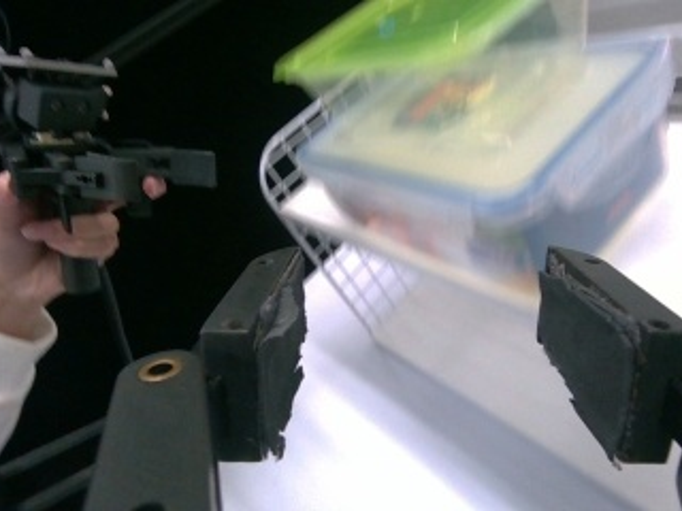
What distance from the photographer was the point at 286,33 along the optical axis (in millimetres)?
1268

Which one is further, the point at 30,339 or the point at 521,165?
the point at 30,339

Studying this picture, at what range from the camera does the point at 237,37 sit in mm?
1208

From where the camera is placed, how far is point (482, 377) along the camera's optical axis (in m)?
0.414

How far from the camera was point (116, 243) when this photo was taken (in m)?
0.368

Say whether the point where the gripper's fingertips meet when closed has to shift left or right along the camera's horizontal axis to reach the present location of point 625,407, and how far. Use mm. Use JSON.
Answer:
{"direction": "right", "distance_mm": 25}

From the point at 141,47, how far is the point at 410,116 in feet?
3.494

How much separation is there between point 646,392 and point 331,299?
57.4 cm

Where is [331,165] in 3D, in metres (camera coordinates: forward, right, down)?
(0.272, -0.005, -0.053)

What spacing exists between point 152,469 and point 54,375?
1383 mm

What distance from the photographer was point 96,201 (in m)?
0.335

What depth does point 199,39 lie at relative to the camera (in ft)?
3.823

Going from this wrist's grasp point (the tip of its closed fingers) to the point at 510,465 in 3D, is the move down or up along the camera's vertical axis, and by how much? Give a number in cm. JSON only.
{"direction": "down", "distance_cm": 16.2}

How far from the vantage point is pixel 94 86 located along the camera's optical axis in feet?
1.160

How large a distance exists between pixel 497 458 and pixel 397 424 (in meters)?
0.105

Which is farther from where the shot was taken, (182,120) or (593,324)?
(182,120)

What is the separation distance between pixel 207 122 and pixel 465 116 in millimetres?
1108

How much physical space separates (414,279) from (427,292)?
33mm

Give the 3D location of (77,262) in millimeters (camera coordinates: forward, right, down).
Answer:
(358, -192, 5)

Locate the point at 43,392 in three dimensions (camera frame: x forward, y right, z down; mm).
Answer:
(1222, -738, 344)

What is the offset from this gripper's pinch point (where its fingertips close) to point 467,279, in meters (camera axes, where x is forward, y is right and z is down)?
(0.125, 0.047, 0.006)

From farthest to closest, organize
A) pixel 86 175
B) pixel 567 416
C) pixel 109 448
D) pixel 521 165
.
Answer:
pixel 567 416 → pixel 86 175 → pixel 521 165 → pixel 109 448

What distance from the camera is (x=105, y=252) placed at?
36.2 centimetres

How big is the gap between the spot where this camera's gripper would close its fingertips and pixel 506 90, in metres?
0.158

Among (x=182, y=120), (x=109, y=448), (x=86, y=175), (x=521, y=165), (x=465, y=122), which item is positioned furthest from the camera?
(x=182, y=120)

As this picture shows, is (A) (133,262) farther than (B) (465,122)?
Yes

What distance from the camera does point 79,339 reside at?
4.029ft
